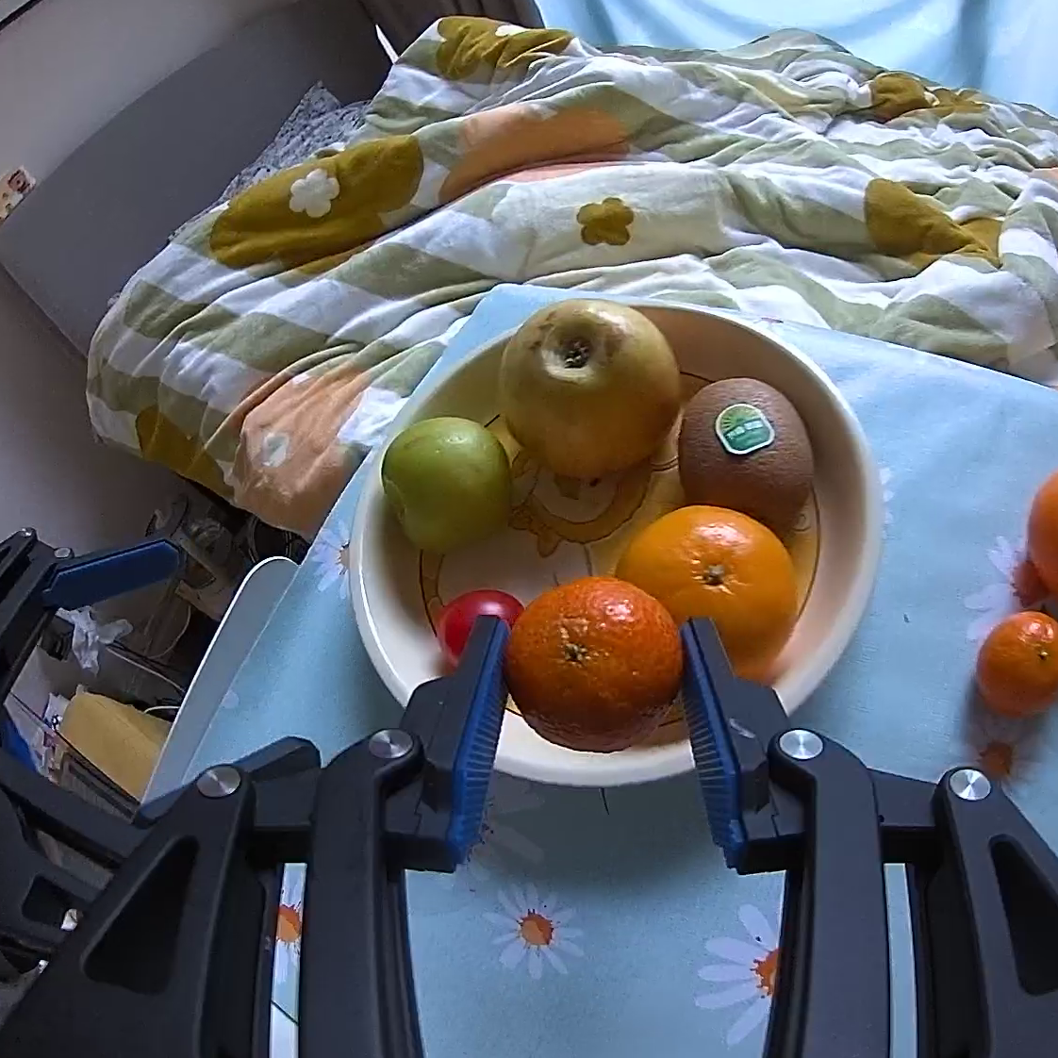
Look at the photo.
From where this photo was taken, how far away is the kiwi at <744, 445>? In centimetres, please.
It's roughly 19.1 centimetres from the lens.

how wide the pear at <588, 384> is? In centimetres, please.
Best guess: 7.1 centimetres.

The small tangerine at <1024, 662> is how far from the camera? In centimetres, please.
About 14.2 centimetres from the camera.

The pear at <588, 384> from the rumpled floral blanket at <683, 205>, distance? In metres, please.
0.495 metres

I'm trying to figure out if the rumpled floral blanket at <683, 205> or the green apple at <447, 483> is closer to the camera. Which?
The green apple is nearer the lens.

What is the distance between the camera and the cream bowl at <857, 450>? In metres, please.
Roughly 0.189 metres.

